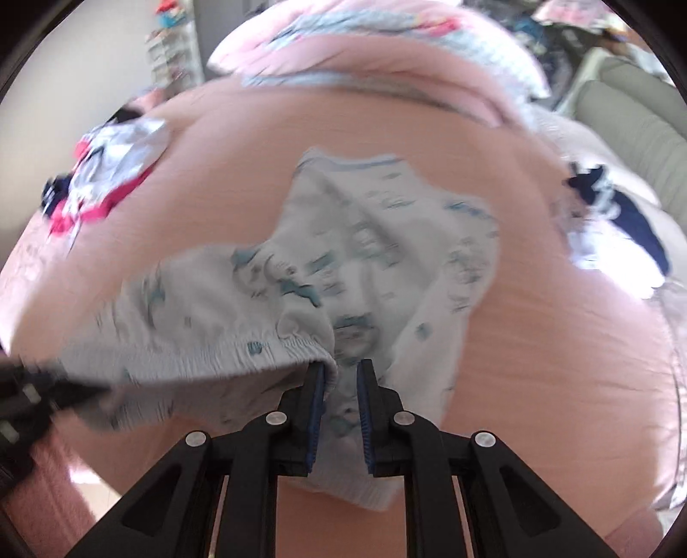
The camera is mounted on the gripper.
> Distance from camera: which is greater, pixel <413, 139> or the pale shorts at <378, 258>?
pixel <413, 139>
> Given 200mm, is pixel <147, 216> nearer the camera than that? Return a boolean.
false
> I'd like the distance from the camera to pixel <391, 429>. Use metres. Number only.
0.071
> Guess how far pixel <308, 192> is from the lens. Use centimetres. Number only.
18.9
